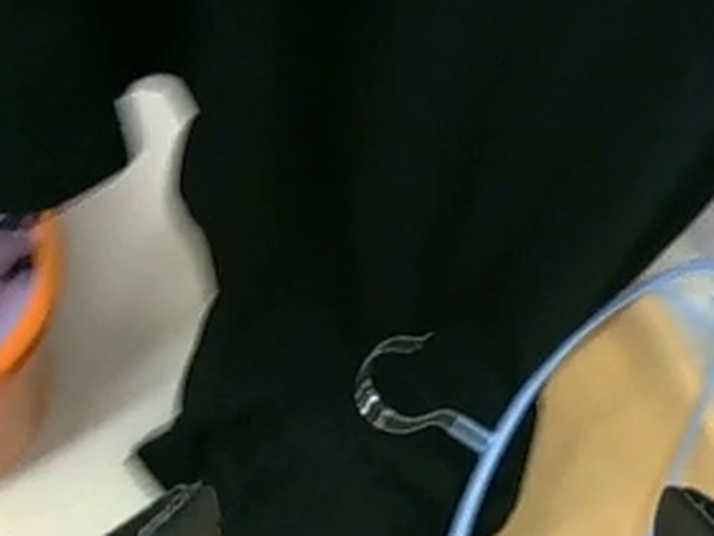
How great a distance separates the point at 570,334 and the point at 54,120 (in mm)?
272

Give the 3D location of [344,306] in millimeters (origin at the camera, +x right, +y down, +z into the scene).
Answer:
(-6, 20, 507)

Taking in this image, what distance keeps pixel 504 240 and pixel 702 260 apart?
0.999 ft

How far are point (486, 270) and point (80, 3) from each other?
0.21 meters

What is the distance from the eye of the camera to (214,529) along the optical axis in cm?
14.9

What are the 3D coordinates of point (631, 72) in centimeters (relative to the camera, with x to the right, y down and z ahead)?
(10.9, -7.7, 39.8)

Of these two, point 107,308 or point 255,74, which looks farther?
point 107,308

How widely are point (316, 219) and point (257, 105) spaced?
0.283ft

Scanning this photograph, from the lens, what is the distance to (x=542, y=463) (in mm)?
600

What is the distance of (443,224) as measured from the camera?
0.46 metres

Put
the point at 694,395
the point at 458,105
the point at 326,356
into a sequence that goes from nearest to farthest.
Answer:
1. the point at 458,105
2. the point at 326,356
3. the point at 694,395

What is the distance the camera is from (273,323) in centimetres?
49.8

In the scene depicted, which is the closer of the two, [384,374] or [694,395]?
[384,374]

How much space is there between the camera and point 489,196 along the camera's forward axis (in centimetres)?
44.2

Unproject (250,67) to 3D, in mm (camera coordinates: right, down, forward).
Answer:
(-37, -70, 367)

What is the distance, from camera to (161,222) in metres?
0.65

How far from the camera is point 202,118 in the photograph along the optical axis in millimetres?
388

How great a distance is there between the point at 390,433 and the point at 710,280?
0.31 meters

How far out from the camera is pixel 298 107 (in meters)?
0.39

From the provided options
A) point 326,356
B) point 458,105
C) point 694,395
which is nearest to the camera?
point 458,105

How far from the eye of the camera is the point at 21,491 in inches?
21.63

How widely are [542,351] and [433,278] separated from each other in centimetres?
7.6

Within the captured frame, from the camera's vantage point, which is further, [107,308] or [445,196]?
[107,308]
